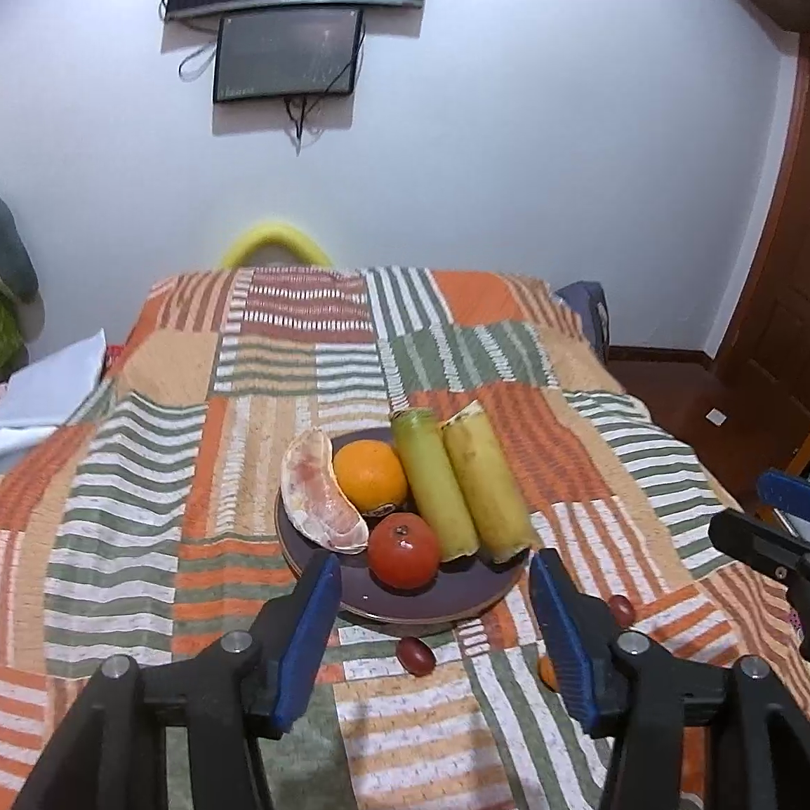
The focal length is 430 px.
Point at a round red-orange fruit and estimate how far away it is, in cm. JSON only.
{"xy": [402, 555], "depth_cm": 26.2}
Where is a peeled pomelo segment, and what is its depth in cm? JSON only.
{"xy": [316, 505], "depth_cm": 29.1}
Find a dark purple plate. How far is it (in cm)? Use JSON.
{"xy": [465, 587], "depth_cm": 28.8}
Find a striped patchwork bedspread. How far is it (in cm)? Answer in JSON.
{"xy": [453, 787], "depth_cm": 18.5}
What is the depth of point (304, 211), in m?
1.125
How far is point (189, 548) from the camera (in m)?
0.274
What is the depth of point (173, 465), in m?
0.333
